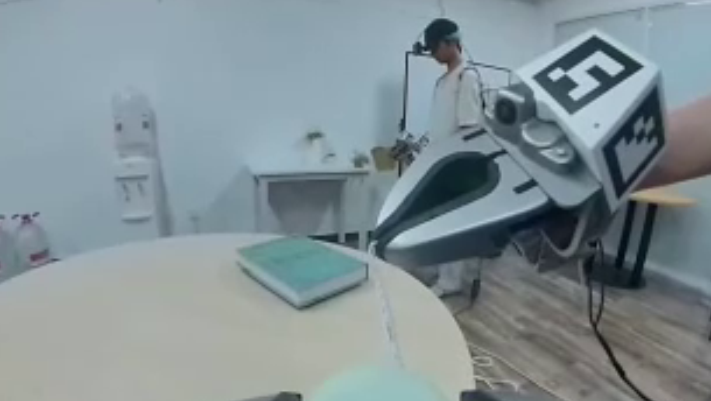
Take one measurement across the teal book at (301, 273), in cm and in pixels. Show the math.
True size: about 26.2 cm
Edges: (242, 268), (367, 279)
Size in pixels = sqrt((367 - 242)^2 + (279 - 268)^2) = 125 px
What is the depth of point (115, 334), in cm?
48.0
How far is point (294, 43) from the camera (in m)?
2.70
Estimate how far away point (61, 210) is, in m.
2.15
